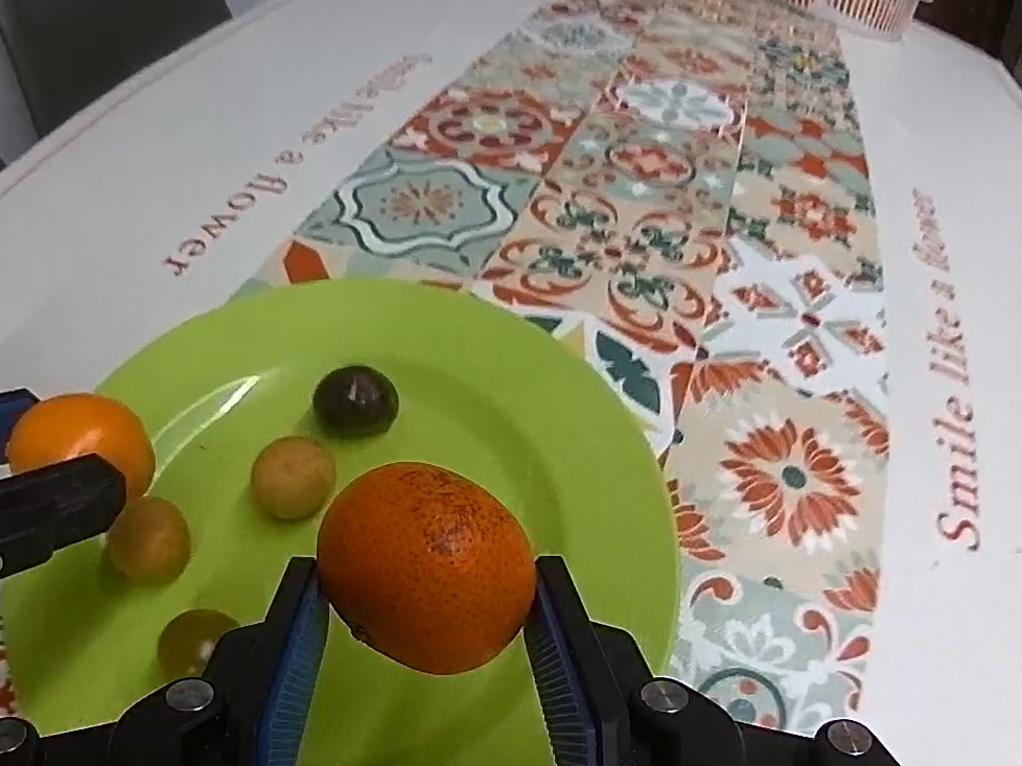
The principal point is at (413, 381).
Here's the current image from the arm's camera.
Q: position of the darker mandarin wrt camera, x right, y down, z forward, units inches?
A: (0.0, 1.1, 4.0)
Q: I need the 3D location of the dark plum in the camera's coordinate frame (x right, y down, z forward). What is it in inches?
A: (-1.0, 0.0, 8.4)
